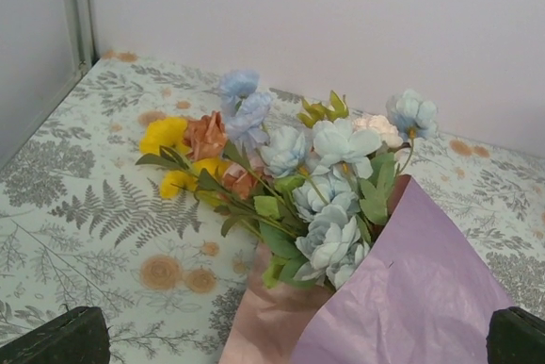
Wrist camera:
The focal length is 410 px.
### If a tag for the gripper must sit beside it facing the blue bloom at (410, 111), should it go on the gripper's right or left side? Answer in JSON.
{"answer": "right"}

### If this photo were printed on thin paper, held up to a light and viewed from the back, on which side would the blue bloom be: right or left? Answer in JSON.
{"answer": "left"}

